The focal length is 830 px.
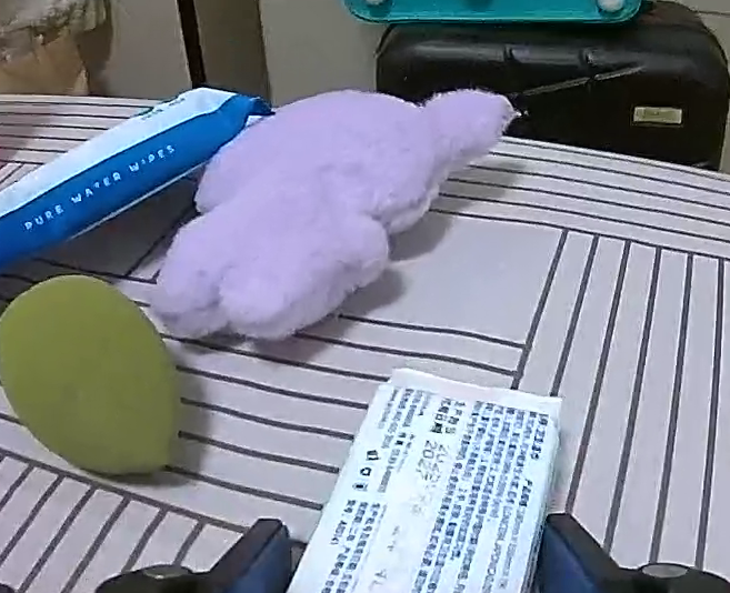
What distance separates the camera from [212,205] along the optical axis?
0.23 meters

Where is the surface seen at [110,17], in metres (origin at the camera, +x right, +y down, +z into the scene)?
(-0.393, -0.433, 1.187)

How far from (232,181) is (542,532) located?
0.13 metres

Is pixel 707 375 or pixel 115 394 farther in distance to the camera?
pixel 707 375

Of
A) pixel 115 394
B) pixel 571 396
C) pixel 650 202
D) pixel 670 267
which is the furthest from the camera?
pixel 650 202

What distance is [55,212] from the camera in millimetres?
215

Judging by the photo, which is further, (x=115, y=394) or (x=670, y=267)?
(x=670, y=267)

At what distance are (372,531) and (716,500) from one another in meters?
0.08

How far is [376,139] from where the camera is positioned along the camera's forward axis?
0.756ft

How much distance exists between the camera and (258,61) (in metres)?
1.17

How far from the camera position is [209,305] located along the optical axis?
0.20 metres

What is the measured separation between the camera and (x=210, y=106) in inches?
9.55

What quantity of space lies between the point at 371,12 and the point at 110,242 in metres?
0.58

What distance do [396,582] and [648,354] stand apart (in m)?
0.10

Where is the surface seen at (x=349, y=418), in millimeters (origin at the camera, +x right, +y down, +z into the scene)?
(-4, 28, 191)

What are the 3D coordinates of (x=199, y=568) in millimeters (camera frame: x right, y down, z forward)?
(-34, 55, 160)

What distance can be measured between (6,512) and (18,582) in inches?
0.84

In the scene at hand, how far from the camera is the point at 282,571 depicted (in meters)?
0.14

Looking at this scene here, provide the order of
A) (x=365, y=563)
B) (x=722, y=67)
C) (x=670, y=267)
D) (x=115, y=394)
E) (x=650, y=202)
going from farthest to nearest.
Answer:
1. (x=722, y=67)
2. (x=650, y=202)
3. (x=670, y=267)
4. (x=115, y=394)
5. (x=365, y=563)

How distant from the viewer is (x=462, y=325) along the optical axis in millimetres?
215

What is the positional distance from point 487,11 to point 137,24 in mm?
653

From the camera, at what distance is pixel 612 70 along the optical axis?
2.331 ft

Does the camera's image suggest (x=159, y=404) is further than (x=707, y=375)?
No
